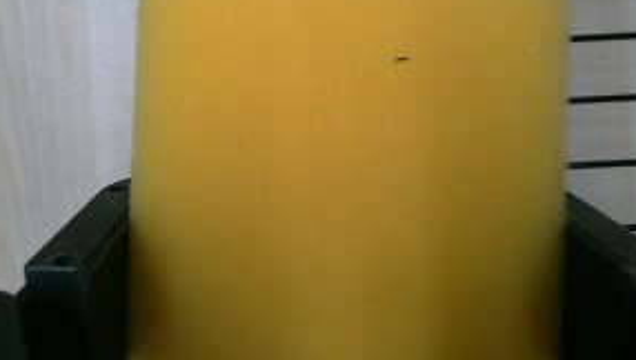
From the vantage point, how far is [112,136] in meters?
0.163

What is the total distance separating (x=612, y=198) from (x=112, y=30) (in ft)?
0.602

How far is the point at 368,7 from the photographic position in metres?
0.064

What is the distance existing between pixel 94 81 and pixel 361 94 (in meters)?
0.131

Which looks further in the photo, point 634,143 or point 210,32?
point 634,143

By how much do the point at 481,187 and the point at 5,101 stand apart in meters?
0.164

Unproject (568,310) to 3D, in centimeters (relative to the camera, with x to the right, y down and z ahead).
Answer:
(3.6, 1.9, 7.3)

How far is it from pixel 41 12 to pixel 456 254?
0.165 metres

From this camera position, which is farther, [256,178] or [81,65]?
[81,65]

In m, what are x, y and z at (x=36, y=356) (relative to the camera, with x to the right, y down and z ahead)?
(-0.036, 0.023, 0.060)

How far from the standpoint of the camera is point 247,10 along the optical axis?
2.48 inches

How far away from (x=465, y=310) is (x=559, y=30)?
41 millimetres

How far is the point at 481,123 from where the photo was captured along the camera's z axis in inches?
2.59

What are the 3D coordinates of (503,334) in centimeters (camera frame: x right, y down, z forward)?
(2.5, 2.1, 6.7)

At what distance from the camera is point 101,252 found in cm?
6.3

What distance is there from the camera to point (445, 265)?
6.6 centimetres

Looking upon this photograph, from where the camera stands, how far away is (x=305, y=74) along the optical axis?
63 mm

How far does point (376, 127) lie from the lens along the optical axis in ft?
0.210

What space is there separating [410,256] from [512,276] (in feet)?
0.047

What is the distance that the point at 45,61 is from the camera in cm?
16.1

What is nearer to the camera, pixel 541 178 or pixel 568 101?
pixel 541 178
